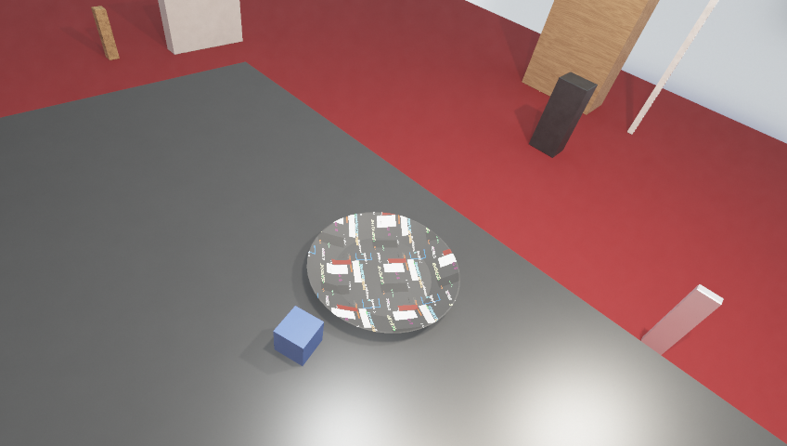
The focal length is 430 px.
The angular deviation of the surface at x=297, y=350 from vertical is 1°.
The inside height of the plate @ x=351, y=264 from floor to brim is 2.6 centimetres.
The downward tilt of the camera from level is 43°.
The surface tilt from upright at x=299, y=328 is 90°.
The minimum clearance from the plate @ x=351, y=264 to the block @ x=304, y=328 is 3.4 centimetres.
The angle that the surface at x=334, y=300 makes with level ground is 29°.
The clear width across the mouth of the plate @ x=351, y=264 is 27.6 centimetres.
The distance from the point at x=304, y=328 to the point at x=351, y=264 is 19.2 centimetres.
